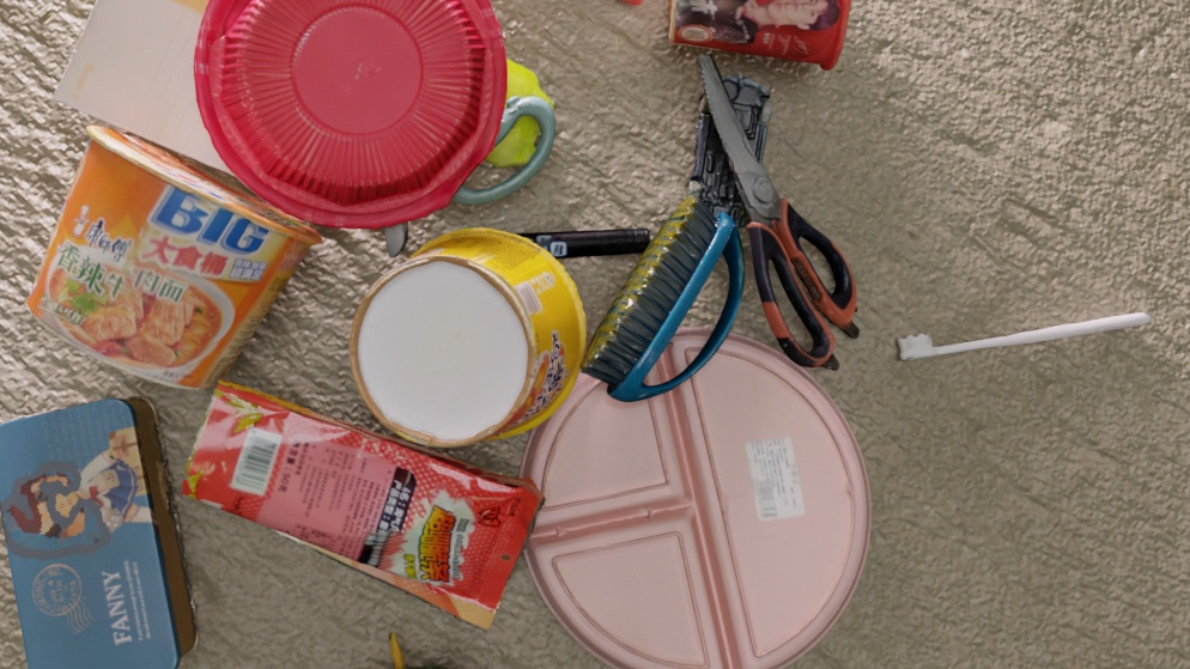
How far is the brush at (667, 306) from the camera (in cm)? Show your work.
Opposite edges: (731, 217), (618, 400)
Real size across the line of sight ≈ 13.6 cm
Size in the image = sqrt((731 - 618)^2 + (400 - 217)^2) = 215 px
Focal length ≈ 1100 px
Depth = focal length * real size / size in the image = 1100 * 13.6 / 215 = 69.6 cm
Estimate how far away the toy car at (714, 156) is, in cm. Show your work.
Opposite edges: (739, 75), (720, 211)
Real size across the line of sight ≈ 9.3 cm
Size in the image = sqrt((739 - 720)^2 + (211 - 75)^2) = 137 px
Depth = focal length * real size / size in the image = 1100 * 9.3 / 137 = 74.7 cm
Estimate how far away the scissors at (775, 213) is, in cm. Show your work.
Opposite edges: (711, 56), (797, 363)
Real size across the line of sight ≈ 21.1 cm
Size in the image = sqrt((797 - 711)^2 + (363 - 56)^2) = 319 px
Depth = focal length * real size / size in the image = 1100 * 21.1 / 319 = 72.8 cm
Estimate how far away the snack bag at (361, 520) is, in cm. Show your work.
Opposite edges: (197, 433), (515, 560)
Real size across the line of sight ≈ 20.8 cm
Size in the image = sqrt((515 - 197)^2 + (560 - 433)^2) = 342 px
Depth = focal length * real size / size in the image = 1100 * 20.8 / 342 = 66.9 cm
